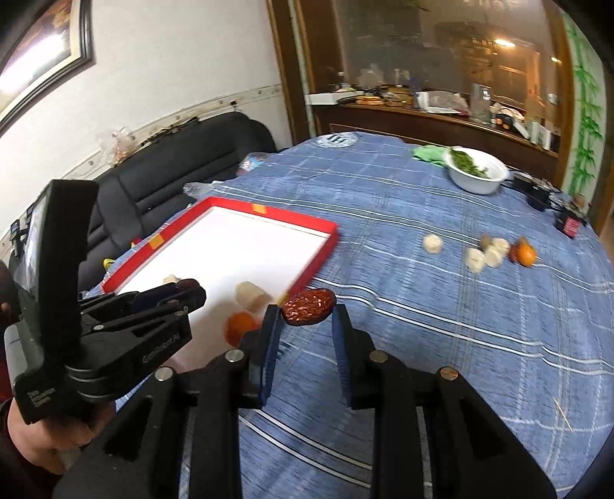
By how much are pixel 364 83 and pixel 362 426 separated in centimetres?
131.2

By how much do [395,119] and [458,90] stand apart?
13.30 inches

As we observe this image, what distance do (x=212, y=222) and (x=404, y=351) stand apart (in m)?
0.336

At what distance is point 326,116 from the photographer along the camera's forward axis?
1.043 m

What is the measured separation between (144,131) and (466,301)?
1.456 meters

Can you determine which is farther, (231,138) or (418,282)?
(231,138)

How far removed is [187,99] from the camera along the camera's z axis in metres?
1.016

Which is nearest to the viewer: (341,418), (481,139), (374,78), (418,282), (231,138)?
(341,418)

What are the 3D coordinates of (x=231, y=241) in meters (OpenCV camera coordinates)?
(-0.102, -0.017, 0.322)

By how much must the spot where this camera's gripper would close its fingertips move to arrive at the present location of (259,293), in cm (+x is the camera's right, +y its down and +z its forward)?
(-4.3, 0.1, 9.0)

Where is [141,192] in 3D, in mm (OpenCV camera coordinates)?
(-764, -285, 888)

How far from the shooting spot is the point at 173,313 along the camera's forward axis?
0.414ft

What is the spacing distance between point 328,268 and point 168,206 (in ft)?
3.231

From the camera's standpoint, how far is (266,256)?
0.290m

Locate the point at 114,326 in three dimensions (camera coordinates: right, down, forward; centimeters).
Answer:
(-10.8, 4.1, 9.7)

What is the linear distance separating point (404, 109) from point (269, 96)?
3.333 ft

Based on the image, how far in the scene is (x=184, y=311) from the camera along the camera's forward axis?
0.443ft

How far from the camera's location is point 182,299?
0.163 metres

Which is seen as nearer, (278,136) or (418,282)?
(418,282)

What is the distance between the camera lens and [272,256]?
289 mm

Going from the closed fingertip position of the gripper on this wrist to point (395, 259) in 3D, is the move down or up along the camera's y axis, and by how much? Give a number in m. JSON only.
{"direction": "up", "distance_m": 0.030}

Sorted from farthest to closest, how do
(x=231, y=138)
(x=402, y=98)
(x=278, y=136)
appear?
(x=278, y=136)
(x=231, y=138)
(x=402, y=98)

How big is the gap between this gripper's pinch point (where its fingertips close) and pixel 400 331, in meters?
0.111

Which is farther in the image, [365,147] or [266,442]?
[365,147]

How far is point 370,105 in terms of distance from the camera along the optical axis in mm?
794

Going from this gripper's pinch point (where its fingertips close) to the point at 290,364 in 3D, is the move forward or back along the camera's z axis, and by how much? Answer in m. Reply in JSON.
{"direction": "forward", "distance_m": 0.056}

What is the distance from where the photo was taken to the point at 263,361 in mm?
74
